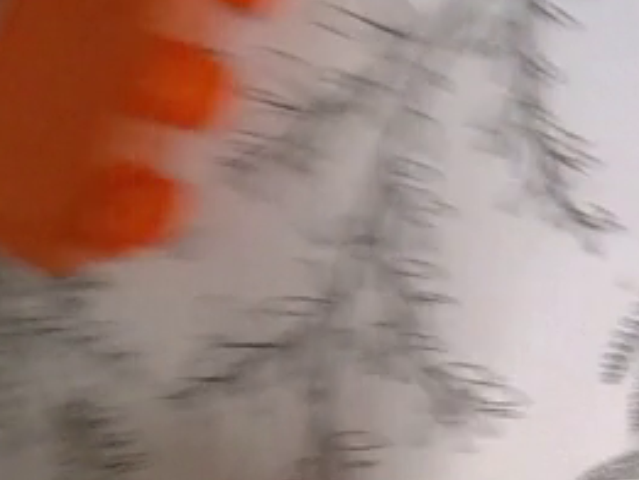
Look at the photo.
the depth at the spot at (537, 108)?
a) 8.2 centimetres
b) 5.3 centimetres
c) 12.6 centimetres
c) 12.6 centimetres

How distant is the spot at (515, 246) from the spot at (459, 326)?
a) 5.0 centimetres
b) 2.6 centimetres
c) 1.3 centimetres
c) 1.3 centimetres

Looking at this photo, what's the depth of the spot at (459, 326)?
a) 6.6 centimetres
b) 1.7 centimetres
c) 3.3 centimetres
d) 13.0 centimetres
d) 13.0 centimetres

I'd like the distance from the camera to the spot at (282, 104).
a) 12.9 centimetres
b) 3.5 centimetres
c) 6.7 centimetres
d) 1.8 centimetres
a) 12.9 centimetres

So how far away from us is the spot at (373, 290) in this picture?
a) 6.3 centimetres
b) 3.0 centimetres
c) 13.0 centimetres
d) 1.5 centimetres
c) 13.0 centimetres

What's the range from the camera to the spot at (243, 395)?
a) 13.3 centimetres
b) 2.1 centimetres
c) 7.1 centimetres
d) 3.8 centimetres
a) 13.3 centimetres

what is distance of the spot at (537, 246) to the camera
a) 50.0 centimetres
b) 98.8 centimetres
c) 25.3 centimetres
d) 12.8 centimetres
d) 12.8 centimetres

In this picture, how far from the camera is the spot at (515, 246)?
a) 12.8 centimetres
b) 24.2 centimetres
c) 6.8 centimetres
a) 12.8 centimetres

